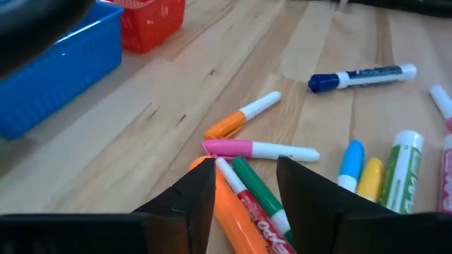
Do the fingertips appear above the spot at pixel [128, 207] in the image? Yes
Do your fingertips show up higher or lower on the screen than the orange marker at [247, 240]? Higher
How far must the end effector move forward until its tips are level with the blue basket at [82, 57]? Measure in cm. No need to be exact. Approx. 11 cm
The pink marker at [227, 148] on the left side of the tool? Yes
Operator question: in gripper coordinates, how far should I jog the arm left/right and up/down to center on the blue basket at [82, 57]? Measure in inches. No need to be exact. Left: 5 in, then up: 2 in
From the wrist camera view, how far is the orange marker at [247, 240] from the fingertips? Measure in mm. Approx. 40 mm
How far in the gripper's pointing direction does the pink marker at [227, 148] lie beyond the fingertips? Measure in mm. Approx. 55 mm
